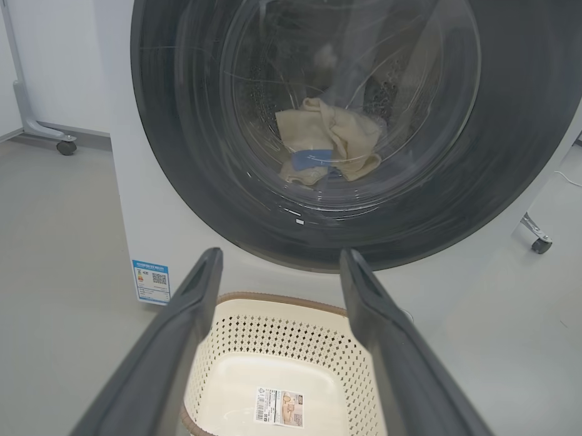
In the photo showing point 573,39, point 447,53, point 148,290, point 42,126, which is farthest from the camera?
point 42,126

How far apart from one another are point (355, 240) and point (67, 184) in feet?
3.188

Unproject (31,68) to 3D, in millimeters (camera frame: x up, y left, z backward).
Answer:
(519, 894, -1008)

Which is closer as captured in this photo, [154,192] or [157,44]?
[157,44]

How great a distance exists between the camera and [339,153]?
49.6cm

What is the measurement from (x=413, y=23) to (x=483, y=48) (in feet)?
0.269

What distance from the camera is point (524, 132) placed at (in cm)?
34.7

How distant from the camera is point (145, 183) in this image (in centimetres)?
44.6

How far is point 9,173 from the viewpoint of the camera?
3.107ft

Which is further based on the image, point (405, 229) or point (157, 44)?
point (405, 229)

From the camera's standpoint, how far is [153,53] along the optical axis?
32.0 cm

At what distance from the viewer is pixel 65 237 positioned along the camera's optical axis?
749 millimetres

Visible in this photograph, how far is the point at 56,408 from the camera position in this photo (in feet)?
1.424

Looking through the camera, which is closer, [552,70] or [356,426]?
[552,70]

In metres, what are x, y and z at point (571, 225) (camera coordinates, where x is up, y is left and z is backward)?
(-0.035, -1.284, -1.391)

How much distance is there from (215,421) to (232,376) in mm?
79

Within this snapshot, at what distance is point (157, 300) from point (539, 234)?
127.9 cm

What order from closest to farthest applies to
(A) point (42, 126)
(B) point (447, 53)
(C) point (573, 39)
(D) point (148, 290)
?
(C) point (573, 39) → (B) point (447, 53) → (D) point (148, 290) → (A) point (42, 126)

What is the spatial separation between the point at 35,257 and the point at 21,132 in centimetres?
70.7

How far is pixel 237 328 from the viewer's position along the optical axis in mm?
537

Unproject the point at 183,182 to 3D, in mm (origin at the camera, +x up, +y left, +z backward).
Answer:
(48, 144, -407)

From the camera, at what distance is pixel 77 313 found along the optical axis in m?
0.580

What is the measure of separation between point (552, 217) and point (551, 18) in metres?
1.501
